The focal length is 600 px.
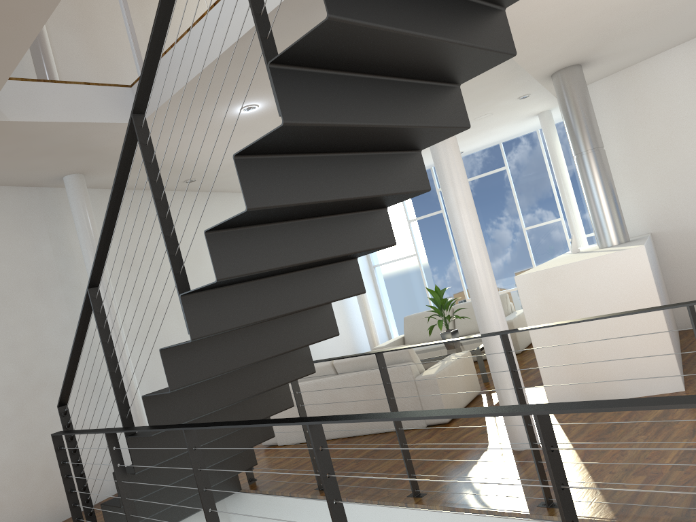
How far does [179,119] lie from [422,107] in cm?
240

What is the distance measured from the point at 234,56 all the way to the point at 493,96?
9.88 ft

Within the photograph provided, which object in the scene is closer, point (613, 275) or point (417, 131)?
point (417, 131)

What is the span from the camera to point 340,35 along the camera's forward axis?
1.54 meters

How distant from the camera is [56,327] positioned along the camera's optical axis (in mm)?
4457

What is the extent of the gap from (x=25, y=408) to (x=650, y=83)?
5.28 m

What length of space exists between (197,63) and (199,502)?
99.3 inches

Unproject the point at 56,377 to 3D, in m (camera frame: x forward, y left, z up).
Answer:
(4.36, 2.11, -0.73)

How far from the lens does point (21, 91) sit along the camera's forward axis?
11.1ft

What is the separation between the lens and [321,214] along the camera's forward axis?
2.26 meters

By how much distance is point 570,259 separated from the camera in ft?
13.4

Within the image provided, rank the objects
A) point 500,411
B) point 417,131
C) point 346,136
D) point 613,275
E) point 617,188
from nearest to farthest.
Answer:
point 500,411
point 346,136
point 417,131
point 613,275
point 617,188

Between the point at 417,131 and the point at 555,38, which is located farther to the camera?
the point at 555,38

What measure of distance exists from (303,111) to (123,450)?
389cm

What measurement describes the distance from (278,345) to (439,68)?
4.39ft

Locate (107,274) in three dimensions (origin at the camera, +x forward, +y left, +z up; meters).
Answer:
(4.55, 1.81, 0.01)

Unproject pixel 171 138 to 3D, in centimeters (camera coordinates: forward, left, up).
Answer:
(432, 126, 99)

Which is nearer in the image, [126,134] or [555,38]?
[126,134]

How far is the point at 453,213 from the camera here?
315cm

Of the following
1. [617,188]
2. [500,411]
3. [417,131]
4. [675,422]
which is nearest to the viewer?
[500,411]

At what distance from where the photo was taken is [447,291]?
8615 mm

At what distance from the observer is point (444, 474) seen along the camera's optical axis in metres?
3.05

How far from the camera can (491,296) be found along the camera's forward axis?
3116 millimetres
